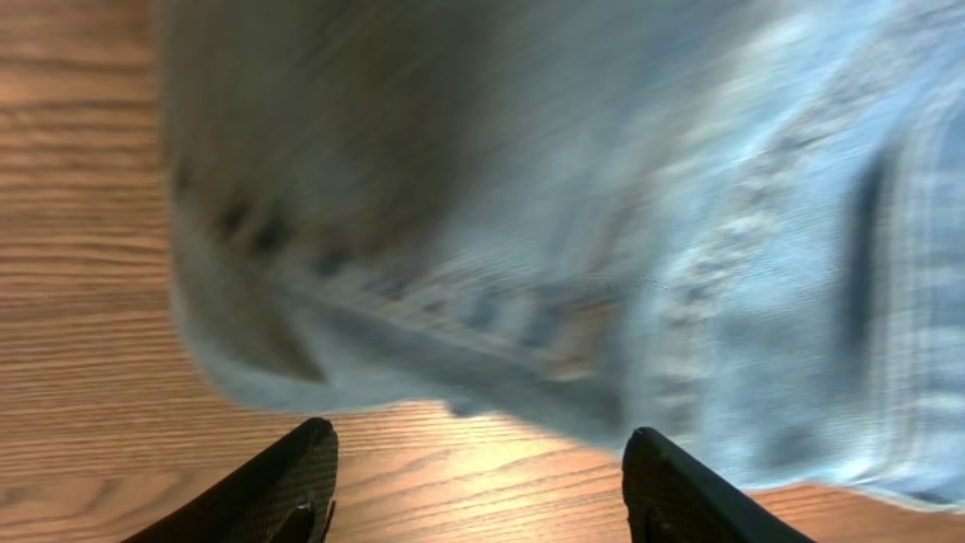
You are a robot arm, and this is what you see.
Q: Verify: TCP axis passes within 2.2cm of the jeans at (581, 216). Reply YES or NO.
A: NO
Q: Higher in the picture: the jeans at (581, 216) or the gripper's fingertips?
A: the jeans at (581, 216)
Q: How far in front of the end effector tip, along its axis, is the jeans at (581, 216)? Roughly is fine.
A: 8cm
